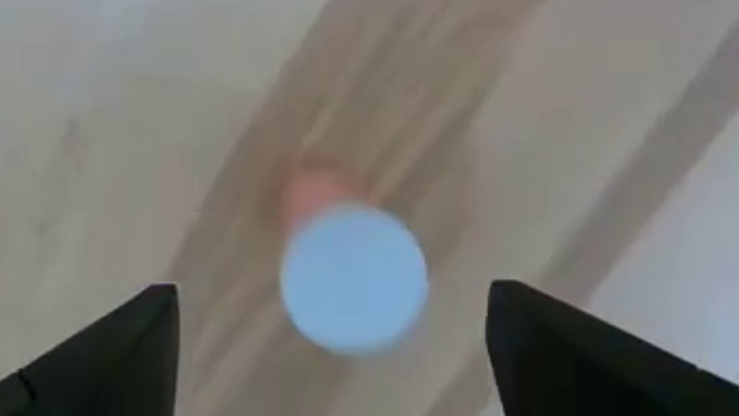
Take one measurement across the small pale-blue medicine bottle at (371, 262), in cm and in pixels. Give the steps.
Real size ≈ 2.6 cm
Endpoints: (280, 262), (425, 262)
Apparent size = 425 - 280 = 145 px
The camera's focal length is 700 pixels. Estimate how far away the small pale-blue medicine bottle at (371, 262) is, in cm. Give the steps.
Depth = focal length × real size / apparent size = 700 × 2.6 / 145 = 12.6 cm
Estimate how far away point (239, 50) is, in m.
0.176
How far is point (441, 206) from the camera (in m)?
0.186
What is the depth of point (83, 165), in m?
0.180
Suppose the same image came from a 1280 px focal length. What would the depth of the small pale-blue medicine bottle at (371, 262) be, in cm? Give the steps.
Depth = focal length × real size / apparent size = 1280 × 2.6 / 145 = 23.0 cm
